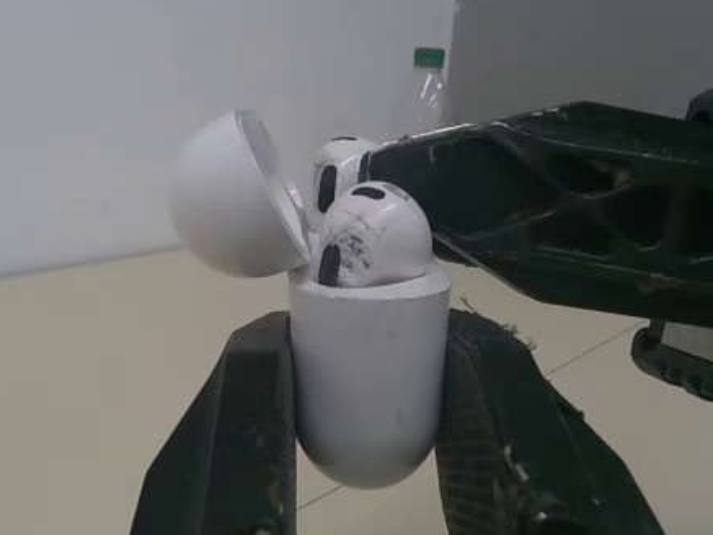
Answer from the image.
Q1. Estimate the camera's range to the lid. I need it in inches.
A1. ~3in

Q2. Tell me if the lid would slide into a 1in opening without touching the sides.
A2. yes

